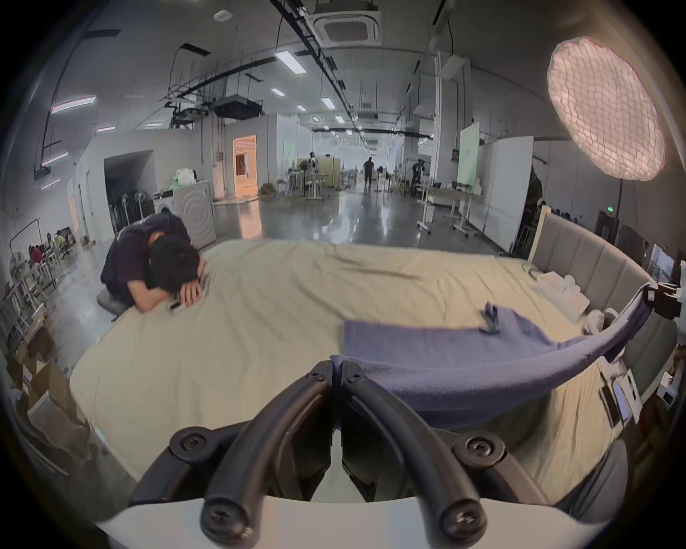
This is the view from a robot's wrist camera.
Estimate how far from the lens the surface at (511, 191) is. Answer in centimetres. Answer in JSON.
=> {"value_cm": 219.6}
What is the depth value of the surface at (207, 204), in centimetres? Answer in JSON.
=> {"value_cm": 213.8}
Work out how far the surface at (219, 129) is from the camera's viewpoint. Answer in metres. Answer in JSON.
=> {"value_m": 5.182}
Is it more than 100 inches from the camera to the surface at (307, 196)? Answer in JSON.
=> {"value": true}
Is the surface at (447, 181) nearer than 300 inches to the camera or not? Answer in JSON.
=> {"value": true}
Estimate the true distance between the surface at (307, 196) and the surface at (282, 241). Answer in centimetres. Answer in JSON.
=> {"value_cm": 515.3}
